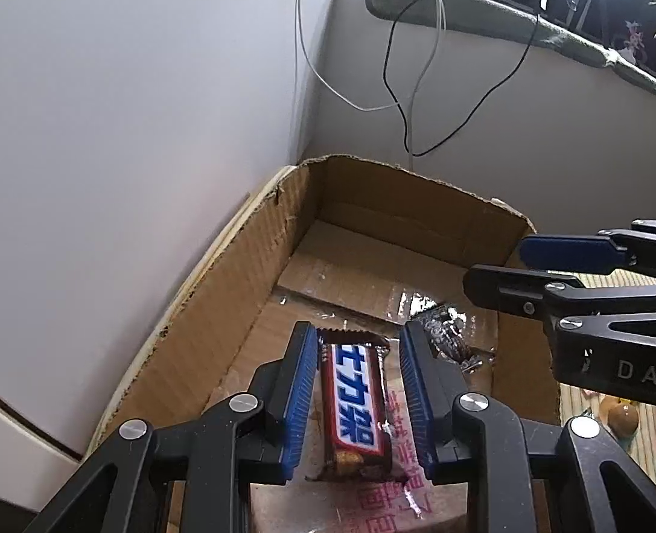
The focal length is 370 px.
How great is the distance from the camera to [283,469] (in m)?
0.071

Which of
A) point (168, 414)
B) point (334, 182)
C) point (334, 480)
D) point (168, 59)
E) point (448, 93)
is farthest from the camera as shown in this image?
point (448, 93)

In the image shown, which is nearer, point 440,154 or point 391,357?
point 391,357

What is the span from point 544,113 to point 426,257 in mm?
455

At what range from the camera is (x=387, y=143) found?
0.638 m

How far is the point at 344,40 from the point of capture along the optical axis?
52.4cm

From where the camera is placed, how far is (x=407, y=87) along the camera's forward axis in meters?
0.552

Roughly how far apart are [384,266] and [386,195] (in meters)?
0.053

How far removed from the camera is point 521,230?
0.242m

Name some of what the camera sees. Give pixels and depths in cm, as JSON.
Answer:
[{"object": "cardboard box", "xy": [269, 253], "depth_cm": 23.0}, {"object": "pink wrapped block", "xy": [366, 518], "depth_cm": 12.1}, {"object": "dark brown wrapped snack", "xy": [447, 337], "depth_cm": 22.5}]

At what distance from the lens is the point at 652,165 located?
0.511 m

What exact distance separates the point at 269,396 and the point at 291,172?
176mm

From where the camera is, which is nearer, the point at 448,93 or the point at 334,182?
the point at 334,182

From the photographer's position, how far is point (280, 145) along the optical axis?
0.470 metres

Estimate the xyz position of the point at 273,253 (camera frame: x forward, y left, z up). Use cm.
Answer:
(23.6, 3.5, 0.8)

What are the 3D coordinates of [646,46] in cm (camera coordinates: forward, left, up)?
(78.0, -113.8, 77.4)

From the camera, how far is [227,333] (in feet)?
0.639

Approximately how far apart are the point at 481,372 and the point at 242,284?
0.156 metres
